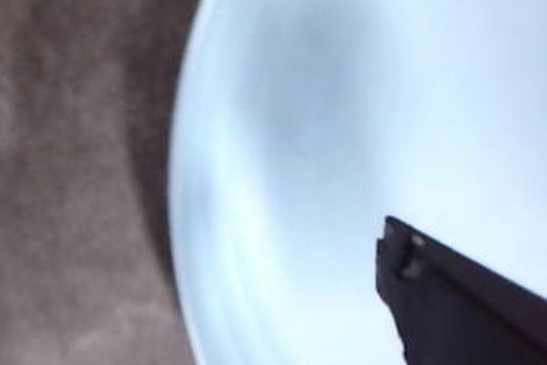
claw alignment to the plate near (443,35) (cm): right 7, then up 3
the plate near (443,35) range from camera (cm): 17
